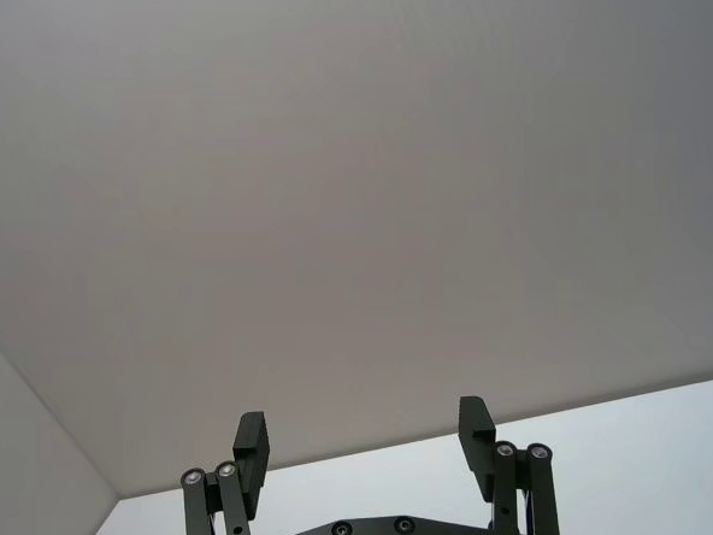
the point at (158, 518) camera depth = 19 inches
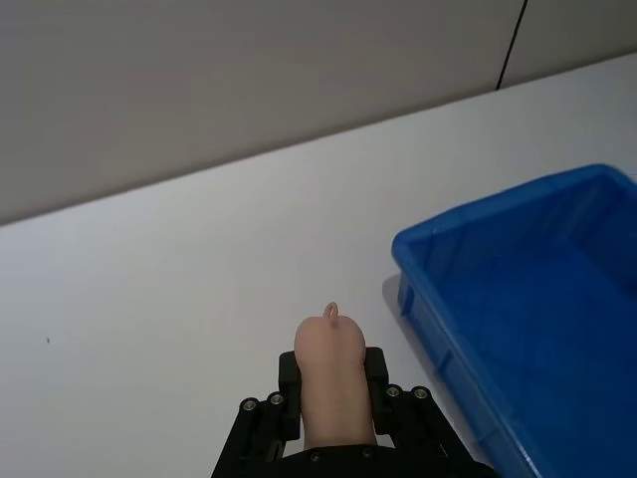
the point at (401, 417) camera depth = 6 inches
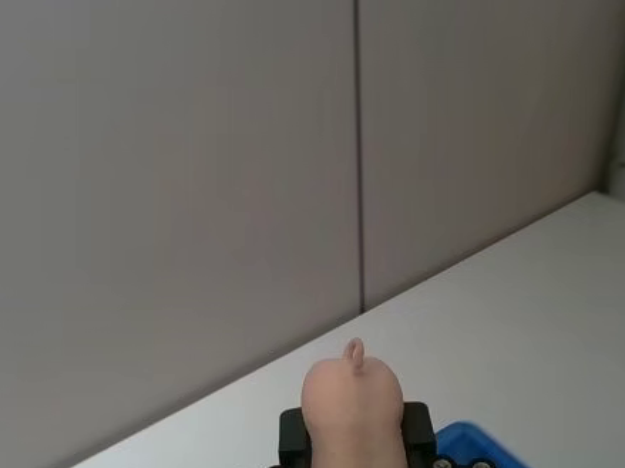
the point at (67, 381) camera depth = 16 inches
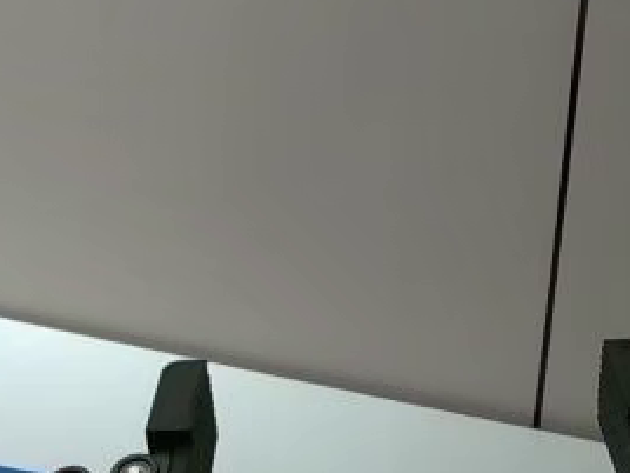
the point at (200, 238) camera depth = 24 inches
